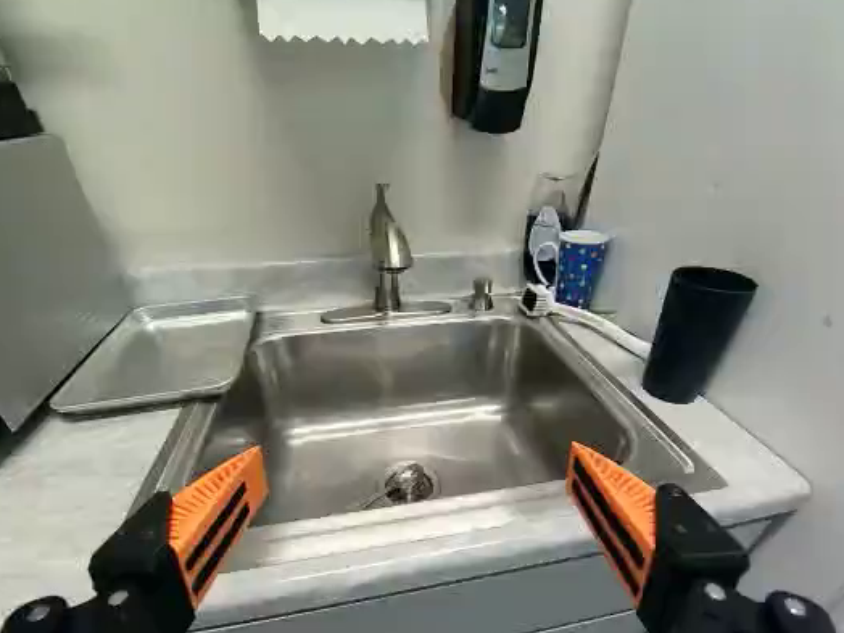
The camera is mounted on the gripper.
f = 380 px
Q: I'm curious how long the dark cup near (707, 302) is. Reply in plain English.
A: Maybe 18.0 cm.
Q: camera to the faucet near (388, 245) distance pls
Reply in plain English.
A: Roughly 51.0 cm from the viewpoint.
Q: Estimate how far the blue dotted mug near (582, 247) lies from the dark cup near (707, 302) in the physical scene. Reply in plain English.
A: About 28.5 cm apart.
